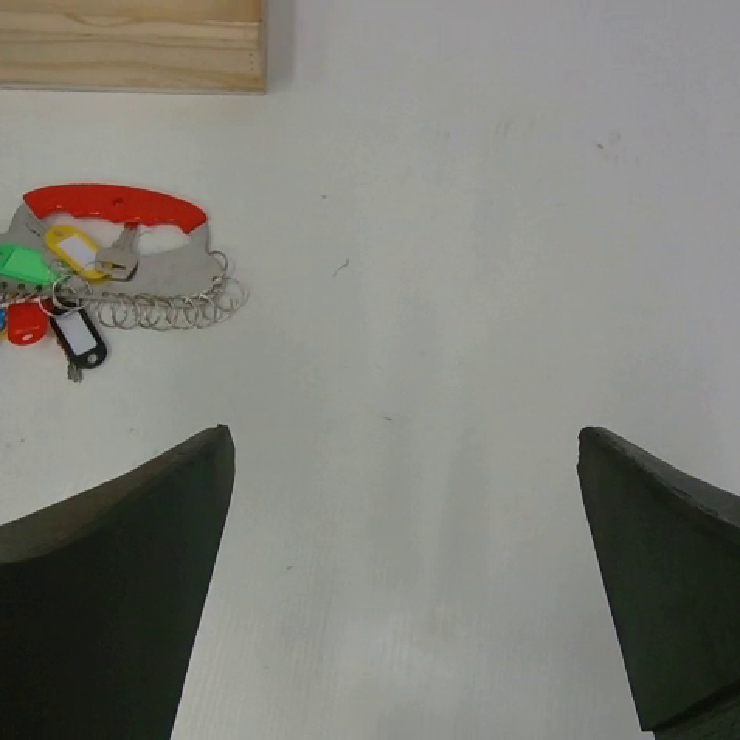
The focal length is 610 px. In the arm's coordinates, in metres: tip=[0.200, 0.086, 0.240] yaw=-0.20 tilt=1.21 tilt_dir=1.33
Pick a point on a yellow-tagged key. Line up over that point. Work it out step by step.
Yellow-tagged key: pixel (73, 247)
Where the gripper would land: (367, 516)
Gap right in the picture: about -0.194 m
Gap up in the picture: about 0.166 m
Picture right, in the arm's axes = (cos(yaw), sin(yaw)) = (cos(-0.20), sin(-0.20)) = (0.980, -0.199)
Picture up, in the arm's axes = (-sin(yaw), cos(yaw)) = (0.199, 0.980)
Move = gap right * picture right + gap up * picture up = -0.194 * (0.980, -0.199) + 0.166 * (0.199, 0.980) = (-0.157, 0.201) m
Target = tip + move = (0.200, 0.086) + (-0.157, 0.201) = (0.043, 0.287) m
Length of the move = sqrt((-0.157)^2 + 0.201^2) = 0.255 m
Lined up before moving (within 0.02 m)? 0.255 >= 0.02, so no
